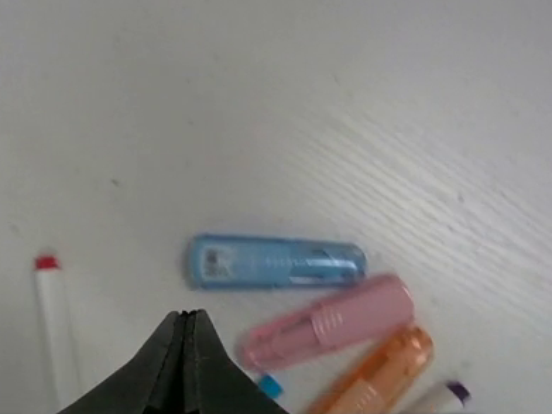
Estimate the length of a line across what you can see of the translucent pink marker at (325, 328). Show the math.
Actual size ≈ 2.4 cm
Edges: (315, 303), (335, 350)
Apparent size = sqrt((335 - 315)^2 + (350 - 303)^2) = 51 px
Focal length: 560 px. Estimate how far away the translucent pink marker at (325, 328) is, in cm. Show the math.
Distance = focal length * actual size / apparent size = 560 * 2.4 / 51 = 26.4 cm
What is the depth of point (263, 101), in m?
0.283
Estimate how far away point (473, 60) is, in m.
0.282
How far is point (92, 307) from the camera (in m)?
0.280
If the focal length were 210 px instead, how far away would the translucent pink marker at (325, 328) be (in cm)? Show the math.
Distance = focal length * actual size / apparent size = 210 * 2.4 / 51 = 9.9 cm
